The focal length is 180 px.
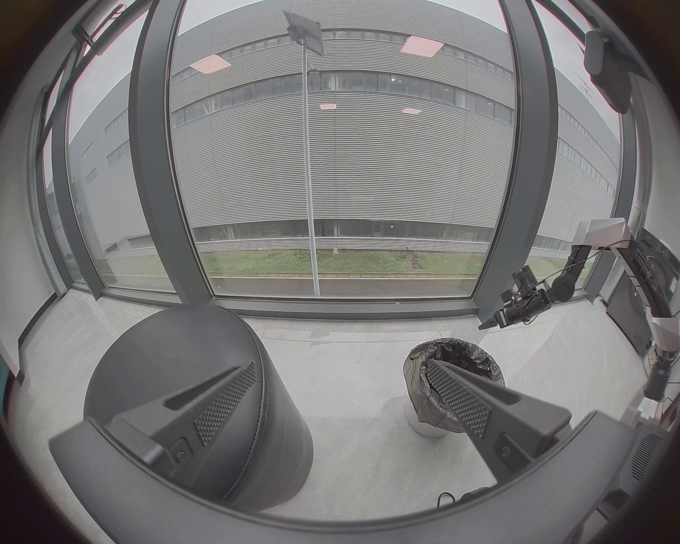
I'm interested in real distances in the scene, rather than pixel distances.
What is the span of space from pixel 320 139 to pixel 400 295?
0.746 m

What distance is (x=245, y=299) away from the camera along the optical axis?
881 mm

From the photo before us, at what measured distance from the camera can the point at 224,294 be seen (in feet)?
2.921

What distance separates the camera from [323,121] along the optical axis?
1.645 ft

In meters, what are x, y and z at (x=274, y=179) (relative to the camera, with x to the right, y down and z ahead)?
(-0.241, -0.342, 0.607)

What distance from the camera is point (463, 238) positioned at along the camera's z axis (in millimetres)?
706

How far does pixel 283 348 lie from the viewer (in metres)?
0.701

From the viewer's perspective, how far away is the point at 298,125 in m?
0.509

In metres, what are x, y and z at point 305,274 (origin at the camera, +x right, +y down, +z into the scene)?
(-0.154, 0.005, 0.816)

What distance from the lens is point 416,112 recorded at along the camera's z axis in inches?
18.44

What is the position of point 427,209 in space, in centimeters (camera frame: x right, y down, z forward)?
(33.8, -24.7, 65.0)

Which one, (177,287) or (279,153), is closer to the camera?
(279,153)

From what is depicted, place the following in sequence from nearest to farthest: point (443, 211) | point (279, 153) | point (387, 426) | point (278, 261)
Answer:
point (387, 426), point (279, 153), point (443, 211), point (278, 261)

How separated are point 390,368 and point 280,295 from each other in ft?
1.965

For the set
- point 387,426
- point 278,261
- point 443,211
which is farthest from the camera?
point 278,261

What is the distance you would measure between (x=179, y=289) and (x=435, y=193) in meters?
1.157

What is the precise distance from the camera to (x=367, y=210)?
2.176 feet

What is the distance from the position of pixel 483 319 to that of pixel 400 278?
486 mm

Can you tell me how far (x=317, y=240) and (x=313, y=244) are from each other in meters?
0.021

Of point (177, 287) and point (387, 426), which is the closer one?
point (387, 426)

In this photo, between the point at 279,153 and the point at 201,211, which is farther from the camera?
the point at 201,211

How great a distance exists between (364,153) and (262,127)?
1.208 feet

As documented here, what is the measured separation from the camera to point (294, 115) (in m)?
0.489
